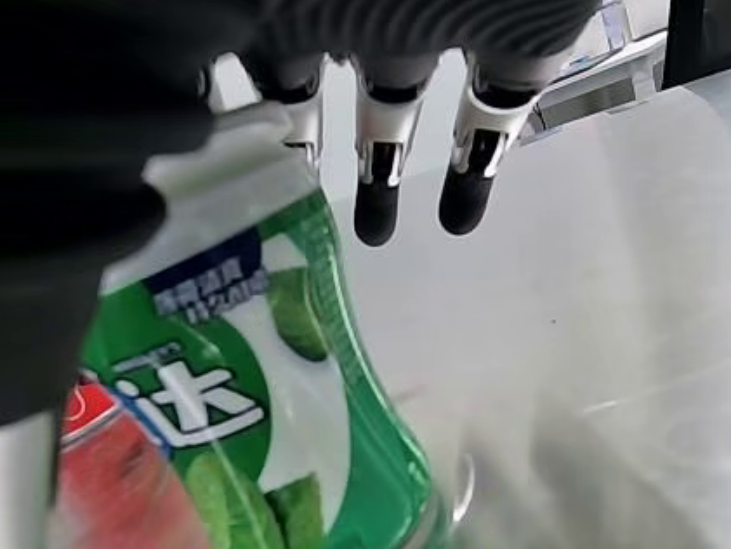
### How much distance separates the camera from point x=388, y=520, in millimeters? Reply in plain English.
Around 124 mm.

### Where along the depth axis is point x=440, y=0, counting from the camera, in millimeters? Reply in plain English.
Estimated at 79 mm.

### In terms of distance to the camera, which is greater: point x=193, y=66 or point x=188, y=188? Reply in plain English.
Point x=188, y=188 is further away.

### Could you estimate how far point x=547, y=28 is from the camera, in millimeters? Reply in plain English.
Around 91 mm.

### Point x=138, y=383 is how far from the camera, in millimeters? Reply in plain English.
104 mm or so.

